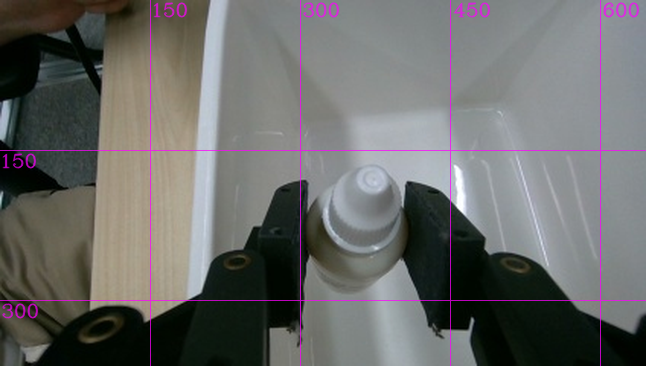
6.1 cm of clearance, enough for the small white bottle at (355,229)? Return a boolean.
True
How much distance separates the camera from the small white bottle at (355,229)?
Approximately 8.2 cm
